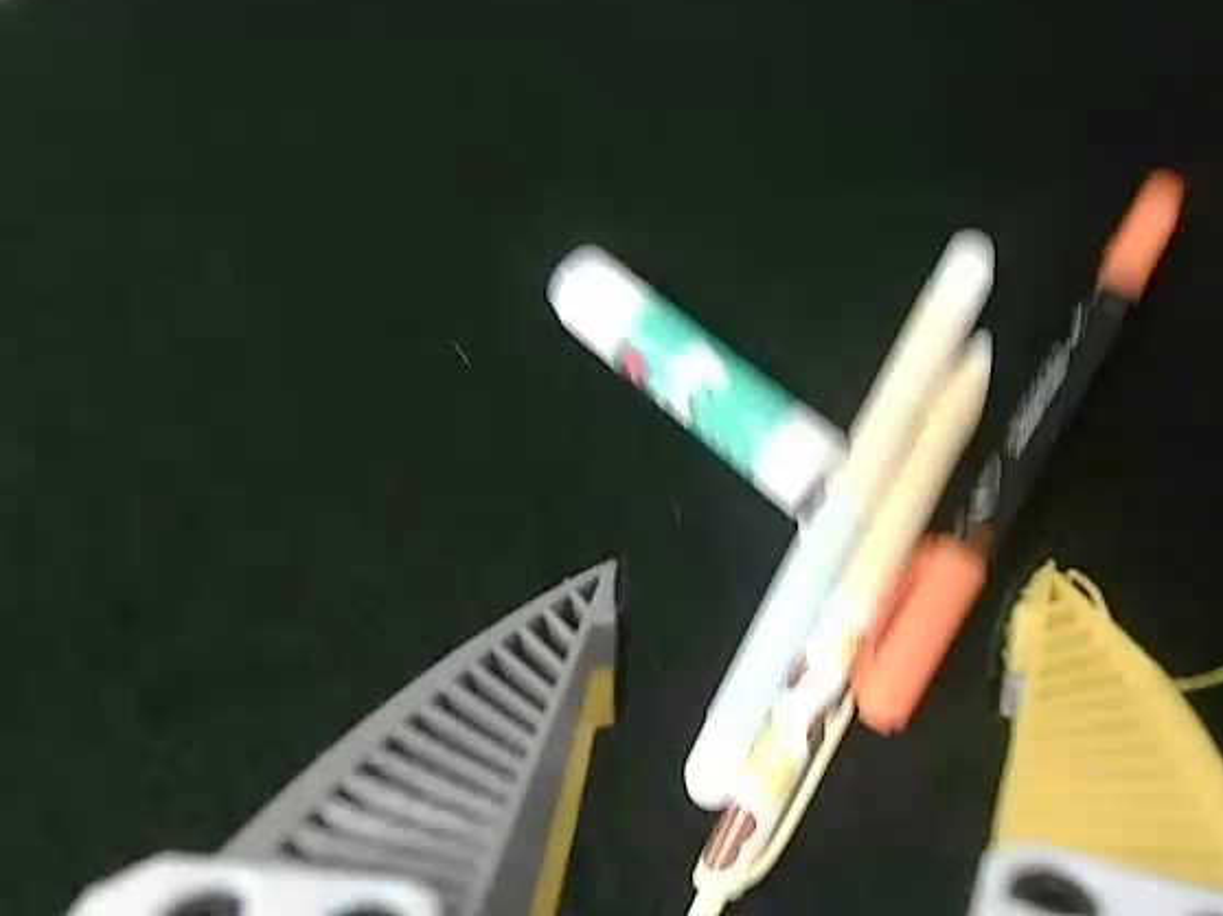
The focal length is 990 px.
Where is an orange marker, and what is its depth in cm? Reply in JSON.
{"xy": [928, 608], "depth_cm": 22.1}
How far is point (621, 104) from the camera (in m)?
0.278
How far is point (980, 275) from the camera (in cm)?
24.0
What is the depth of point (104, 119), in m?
0.315
